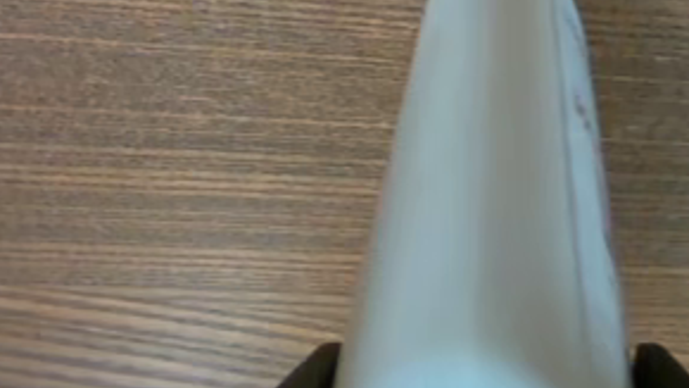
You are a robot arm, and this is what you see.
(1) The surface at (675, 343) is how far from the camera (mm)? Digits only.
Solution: 187
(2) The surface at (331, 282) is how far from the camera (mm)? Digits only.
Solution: 190
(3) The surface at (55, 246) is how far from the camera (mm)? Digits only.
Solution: 196
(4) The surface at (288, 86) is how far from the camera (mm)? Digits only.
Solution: 156
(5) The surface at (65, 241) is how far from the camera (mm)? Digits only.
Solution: 195
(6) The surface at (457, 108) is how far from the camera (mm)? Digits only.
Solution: 101
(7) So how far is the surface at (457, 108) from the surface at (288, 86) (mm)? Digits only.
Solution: 62
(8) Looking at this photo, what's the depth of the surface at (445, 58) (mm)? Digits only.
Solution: 111
